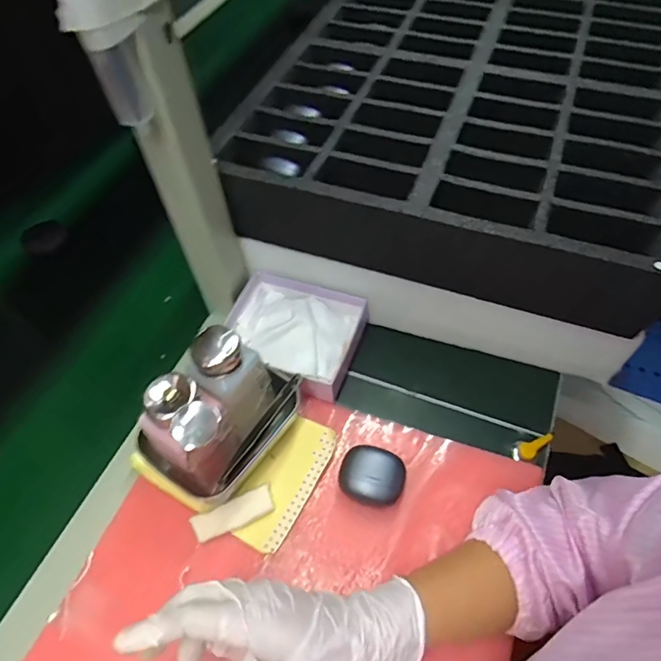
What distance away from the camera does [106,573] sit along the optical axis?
41.3 centimetres

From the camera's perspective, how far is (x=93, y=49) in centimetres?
31.6

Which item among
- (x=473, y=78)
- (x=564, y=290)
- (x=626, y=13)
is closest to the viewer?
(x=564, y=290)

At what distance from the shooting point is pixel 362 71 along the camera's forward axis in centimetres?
56.9

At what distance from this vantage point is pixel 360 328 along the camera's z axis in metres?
0.548

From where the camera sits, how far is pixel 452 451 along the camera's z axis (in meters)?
0.456

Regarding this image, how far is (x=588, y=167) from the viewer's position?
457 millimetres

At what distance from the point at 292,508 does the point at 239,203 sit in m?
0.293

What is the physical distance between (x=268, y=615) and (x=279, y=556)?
0.433 ft

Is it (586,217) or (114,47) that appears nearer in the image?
(114,47)

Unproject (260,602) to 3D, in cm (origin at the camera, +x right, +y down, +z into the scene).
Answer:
(-4.2, 16.4, 29.0)

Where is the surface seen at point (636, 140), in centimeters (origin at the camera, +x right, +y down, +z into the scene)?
(29.3, -18.1, 48.1)

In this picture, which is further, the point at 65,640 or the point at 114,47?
the point at 65,640

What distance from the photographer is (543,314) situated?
1.492 ft

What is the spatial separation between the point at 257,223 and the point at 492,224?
228 mm

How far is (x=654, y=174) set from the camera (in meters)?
0.452

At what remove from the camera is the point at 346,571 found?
40.3 cm

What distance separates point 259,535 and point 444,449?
185 millimetres

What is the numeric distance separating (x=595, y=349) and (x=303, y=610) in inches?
13.86

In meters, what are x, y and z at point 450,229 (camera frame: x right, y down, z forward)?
(0.101, -0.084, 0.419)

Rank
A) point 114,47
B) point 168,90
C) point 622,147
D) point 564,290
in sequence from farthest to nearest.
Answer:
point 622,147 → point 564,290 → point 168,90 → point 114,47

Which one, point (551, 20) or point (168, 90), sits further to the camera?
point (551, 20)

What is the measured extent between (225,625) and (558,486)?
0.881 feet
